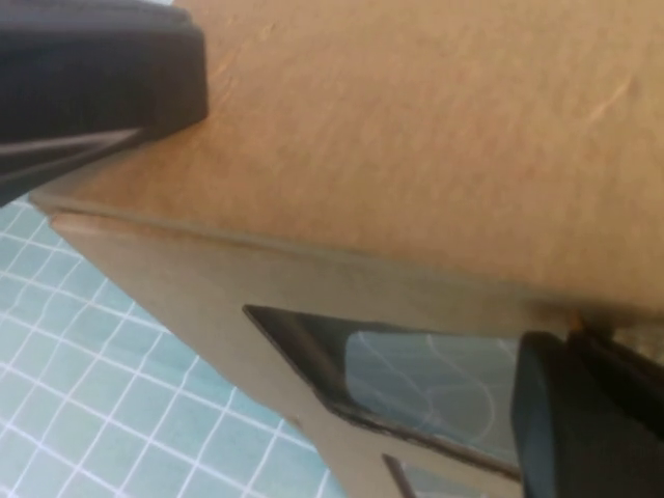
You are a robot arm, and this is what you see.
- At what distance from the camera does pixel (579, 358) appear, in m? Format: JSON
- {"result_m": 0.096}
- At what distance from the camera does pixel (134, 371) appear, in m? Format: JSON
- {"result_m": 0.523}
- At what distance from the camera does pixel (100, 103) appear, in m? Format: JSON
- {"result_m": 0.131}
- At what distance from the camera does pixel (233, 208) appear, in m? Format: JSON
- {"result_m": 0.132}
